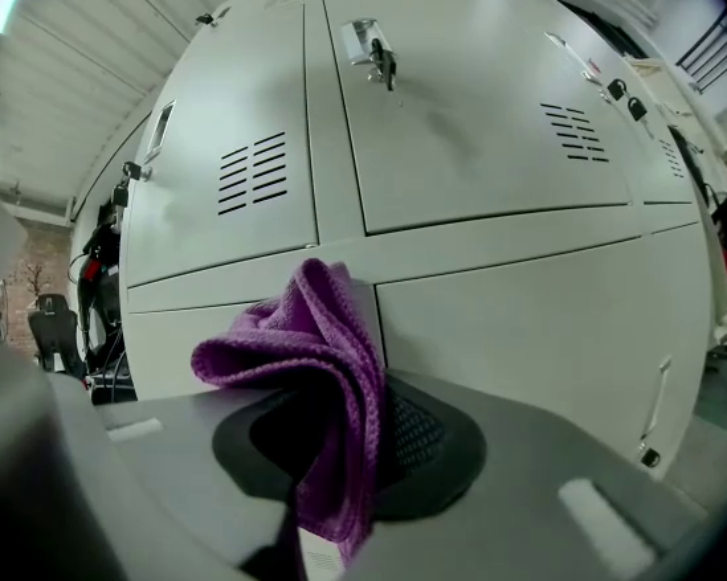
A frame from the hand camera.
Work out how far the surface at <440, 244> is from the camera's viewpoint. (Unit: cm) Roughly is fine. Number only. -> 12
Work out how far the cloth at pixel <313, 357> is from the camera's viewpoint. (Unit: cm) Roughly is fine. Number only. -> 8
Work out how far the surface at <452, 95> is from the camera's viewpoint. (Unit: cm) Roughly is fine. Number only. -> 11
Work out how far the surface at <461, 180> is from the camera's viewpoint. (Unit: cm) Roughly is fine. Number only. -> 12
